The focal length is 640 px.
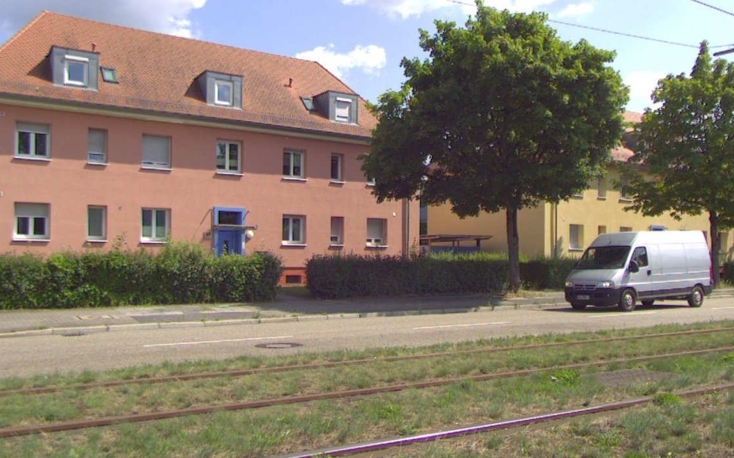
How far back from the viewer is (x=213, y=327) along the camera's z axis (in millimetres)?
13440

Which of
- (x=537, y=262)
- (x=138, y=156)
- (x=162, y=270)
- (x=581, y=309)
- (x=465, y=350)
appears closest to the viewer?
(x=465, y=350)

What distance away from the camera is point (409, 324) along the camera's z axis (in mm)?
13572

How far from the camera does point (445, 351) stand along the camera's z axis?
26.9 feet

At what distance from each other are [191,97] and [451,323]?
17.7 metres

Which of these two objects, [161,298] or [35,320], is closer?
[35,320]

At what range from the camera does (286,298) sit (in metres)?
19.6

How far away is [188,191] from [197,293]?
7579mm

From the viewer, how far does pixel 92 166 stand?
24.2 metres

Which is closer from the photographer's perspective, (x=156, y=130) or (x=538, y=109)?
(x=538, y=109)

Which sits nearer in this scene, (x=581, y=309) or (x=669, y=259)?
(x=581, y=309)

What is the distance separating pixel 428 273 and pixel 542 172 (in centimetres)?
564

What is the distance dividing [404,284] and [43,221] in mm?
13663

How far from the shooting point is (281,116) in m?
28.5

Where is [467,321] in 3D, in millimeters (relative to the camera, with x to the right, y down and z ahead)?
(2234, 1983, 14442)

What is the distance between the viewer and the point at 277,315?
648 inches

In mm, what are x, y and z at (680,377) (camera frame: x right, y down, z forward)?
(3273, 1497, 6829)

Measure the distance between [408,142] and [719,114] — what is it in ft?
53.0

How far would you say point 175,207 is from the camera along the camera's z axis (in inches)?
1020

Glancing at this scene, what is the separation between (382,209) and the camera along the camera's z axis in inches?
1247

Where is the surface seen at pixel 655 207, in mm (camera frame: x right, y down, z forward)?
(15054, -1071, 34312)

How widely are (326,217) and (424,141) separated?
912 centimetres

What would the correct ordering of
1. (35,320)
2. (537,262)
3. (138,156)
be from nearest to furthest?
(35,320)
(138,156)
(537,262)
